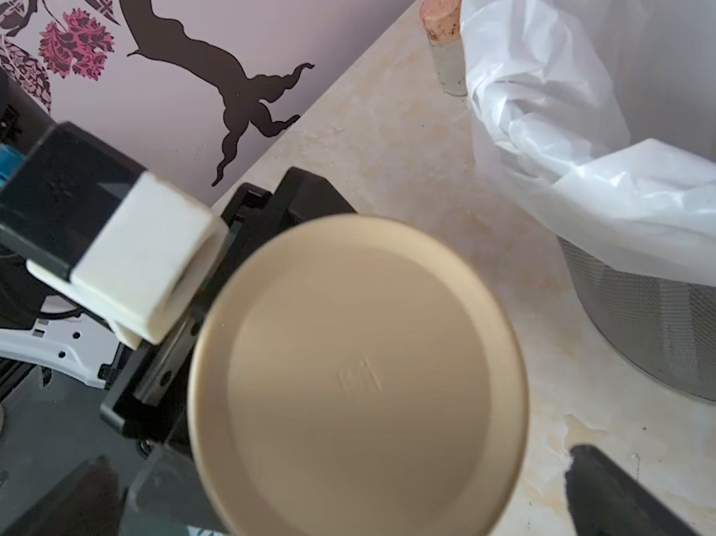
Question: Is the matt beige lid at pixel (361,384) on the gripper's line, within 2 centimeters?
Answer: yes

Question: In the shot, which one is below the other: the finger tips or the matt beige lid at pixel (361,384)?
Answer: the finger tips

